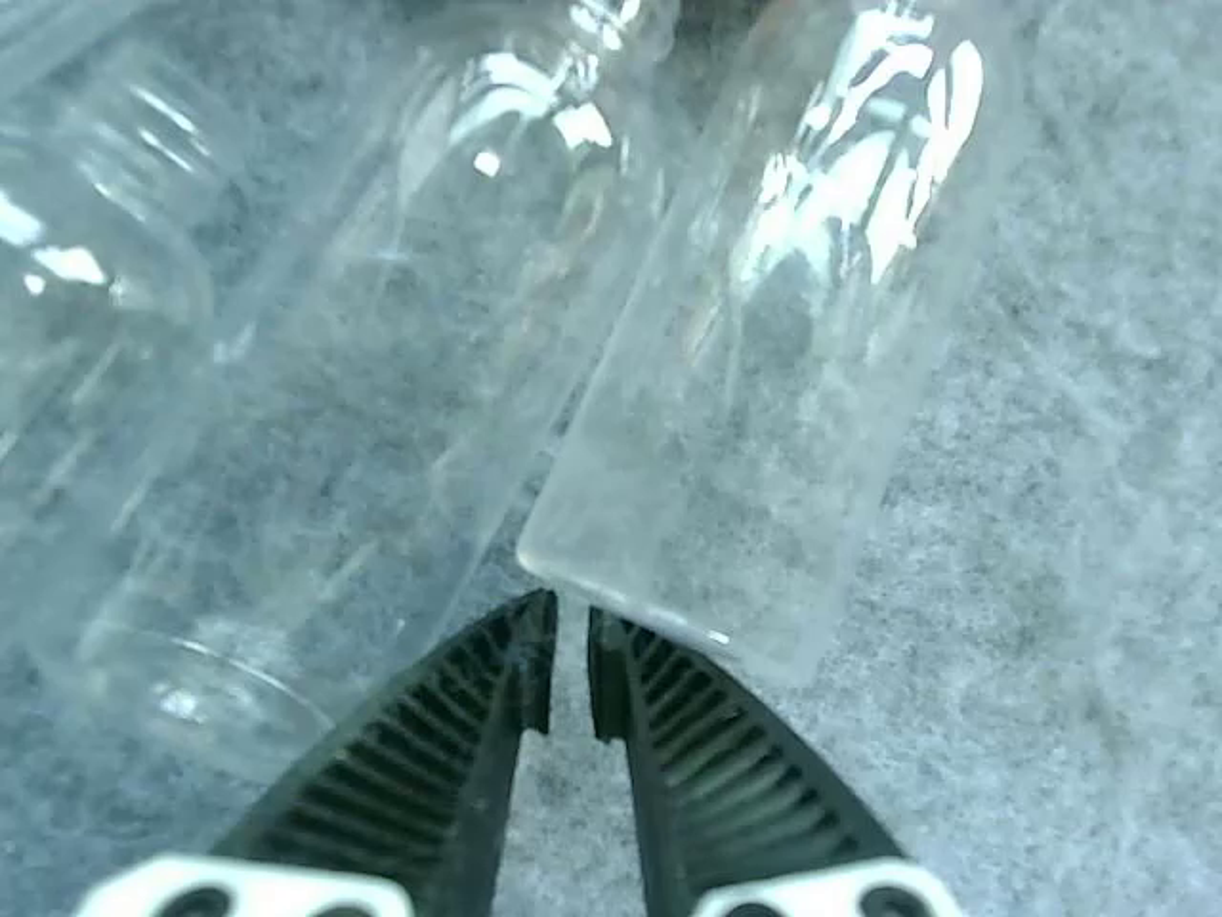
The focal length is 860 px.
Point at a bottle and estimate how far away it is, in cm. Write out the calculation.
Pixel: (711, 495)
Edge pixels: (654, 244), (930, 362)
Size in the image = sqrt((930 - 654)**2 + (362 - 244)**2) = 300 px
Real size ~ 5.0 cm
Depth = focal length * real size / size in the image = 860 * 5.0 / 300 = 14.3 cm
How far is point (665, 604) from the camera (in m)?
0.133
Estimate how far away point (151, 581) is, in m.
0.120
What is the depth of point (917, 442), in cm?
14.3
